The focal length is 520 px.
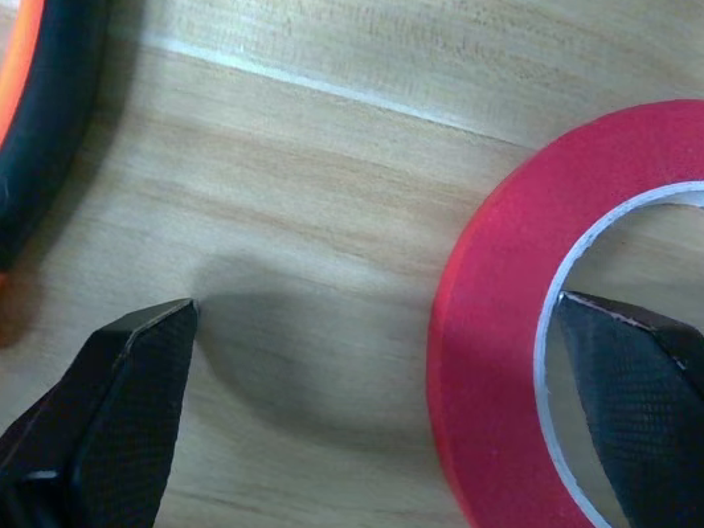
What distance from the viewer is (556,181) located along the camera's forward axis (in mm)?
104

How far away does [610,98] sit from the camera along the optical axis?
118 millimetres

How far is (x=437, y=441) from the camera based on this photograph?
0.104m

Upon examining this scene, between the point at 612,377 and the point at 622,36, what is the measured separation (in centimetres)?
7.9

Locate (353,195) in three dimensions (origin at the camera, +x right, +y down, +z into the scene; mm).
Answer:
(0, -14, 109)

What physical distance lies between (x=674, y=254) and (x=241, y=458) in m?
0.102

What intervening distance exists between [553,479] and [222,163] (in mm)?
87

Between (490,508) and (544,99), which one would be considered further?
(544,99)

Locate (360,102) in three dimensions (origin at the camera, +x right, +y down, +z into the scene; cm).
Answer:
(0.2, -3.3, 10.9)

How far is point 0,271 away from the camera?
8.9 cm

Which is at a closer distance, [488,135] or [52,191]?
[52,191]

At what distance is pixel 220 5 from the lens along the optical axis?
0.343 feet

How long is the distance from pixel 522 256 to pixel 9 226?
3.63 inches

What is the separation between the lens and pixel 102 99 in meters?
0.099

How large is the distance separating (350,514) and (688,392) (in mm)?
66

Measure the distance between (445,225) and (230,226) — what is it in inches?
1.75

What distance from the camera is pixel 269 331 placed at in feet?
0.347

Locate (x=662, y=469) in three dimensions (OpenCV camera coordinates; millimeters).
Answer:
(42, 28, 73)

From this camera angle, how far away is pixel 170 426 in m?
0.082

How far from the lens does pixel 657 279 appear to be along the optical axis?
0.383 ft
